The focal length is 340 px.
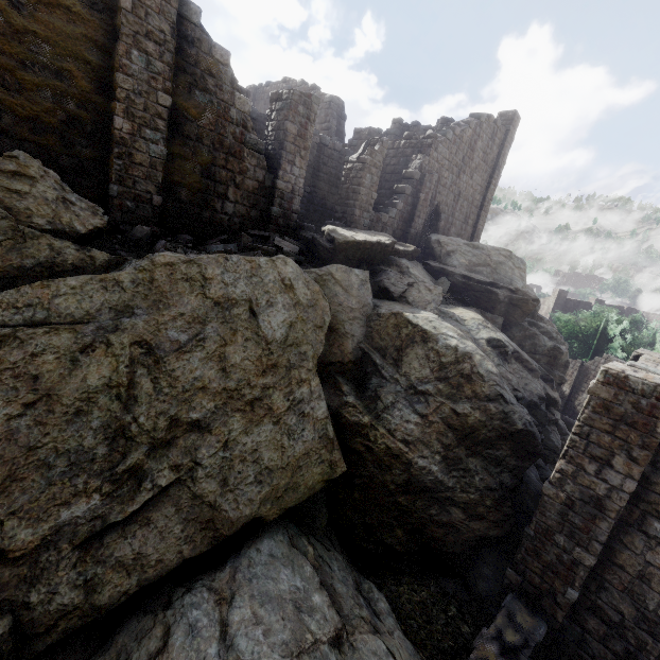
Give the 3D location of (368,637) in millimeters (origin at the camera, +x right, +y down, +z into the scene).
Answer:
(738, 5833, 6403)

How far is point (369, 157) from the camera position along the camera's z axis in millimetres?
15669

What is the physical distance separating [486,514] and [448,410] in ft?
10.3

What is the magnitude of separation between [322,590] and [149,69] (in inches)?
515

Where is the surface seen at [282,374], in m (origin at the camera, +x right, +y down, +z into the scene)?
(-1.14, 1.06, 8.18)

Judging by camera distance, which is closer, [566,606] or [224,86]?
[566,606]

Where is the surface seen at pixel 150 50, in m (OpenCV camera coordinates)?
(-4.64, -7.22, 8.79)

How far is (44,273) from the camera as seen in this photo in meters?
6.58

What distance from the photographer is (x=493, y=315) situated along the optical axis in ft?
55.7

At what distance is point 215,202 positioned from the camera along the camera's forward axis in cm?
1163

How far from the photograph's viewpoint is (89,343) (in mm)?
6185

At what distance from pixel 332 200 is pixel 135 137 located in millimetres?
14384

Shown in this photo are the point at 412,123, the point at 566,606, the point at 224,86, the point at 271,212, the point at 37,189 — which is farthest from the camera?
the point at 412,123

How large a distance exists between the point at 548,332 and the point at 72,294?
2059 cm

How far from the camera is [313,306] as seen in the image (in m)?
9.02

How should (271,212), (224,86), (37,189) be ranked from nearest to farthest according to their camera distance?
(37,189)
(224,86)
(271,212)

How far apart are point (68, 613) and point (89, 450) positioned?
8.22ft

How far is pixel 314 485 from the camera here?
26.9 ft

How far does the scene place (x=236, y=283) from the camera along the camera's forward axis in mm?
7854

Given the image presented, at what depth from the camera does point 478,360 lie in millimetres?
9617

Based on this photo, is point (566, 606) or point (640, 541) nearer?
point (640, 541)

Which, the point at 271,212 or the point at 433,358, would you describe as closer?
the point at 433,358

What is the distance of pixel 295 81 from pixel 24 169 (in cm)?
2620
